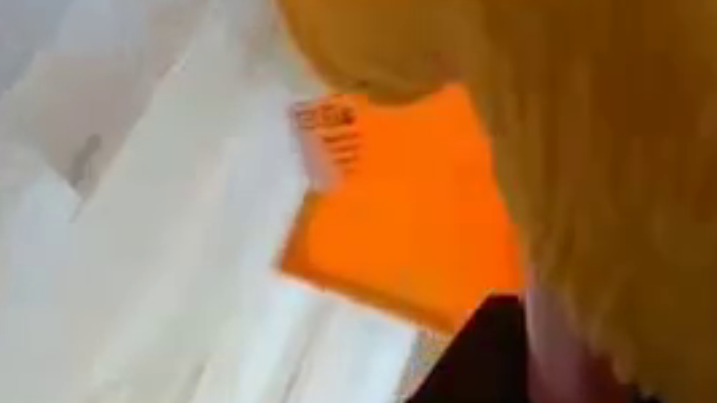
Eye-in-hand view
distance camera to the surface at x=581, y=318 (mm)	69
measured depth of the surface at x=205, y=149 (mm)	338
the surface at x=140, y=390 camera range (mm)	324
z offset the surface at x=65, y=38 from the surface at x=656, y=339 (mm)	208
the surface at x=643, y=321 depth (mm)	65
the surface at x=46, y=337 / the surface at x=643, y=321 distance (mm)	249
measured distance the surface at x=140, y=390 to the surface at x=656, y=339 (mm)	282
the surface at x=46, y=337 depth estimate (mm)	283
